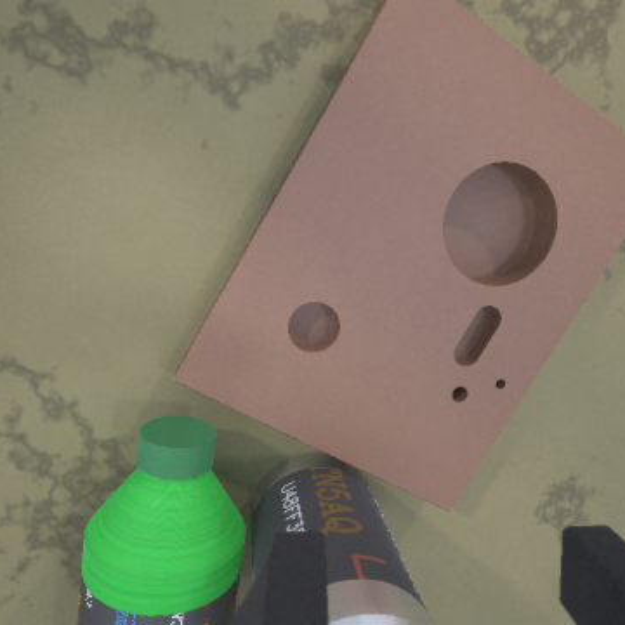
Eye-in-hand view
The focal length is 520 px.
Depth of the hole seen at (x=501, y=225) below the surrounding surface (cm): 2 cm
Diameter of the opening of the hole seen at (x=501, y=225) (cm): 5 cm
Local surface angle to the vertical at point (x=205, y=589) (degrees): 56 degrees
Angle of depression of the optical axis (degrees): 76 degrees
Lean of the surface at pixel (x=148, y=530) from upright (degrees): 53 degrees
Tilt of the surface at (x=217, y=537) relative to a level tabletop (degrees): 58 degrees
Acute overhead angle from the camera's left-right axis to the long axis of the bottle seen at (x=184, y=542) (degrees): 81 degrees
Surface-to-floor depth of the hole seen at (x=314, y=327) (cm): 1 cm
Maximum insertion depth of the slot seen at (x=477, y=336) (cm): 1 cm
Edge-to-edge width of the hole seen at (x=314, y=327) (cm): 2 cm
